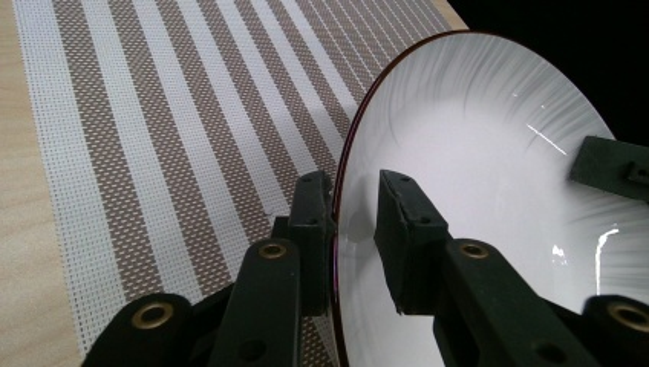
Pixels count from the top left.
The white plate located at (492, 184) sits 16.6 cm from the camera.
From the viewpoint of this photo, point (211, 196) is 13.9 cm away.
Point (262, 92) sits 17.6 cm from the camera.
Seen from the camera, point (339, 61) lies at a depth of 21.3 cm.
The distance between the lens and point (198, 253) is 12.6 cm.
Between point (262, 109) and point (143, 178), the object deeper in the scene is point (262, 109).
The range from the camera to point (389, 343) is 9.3 cm.
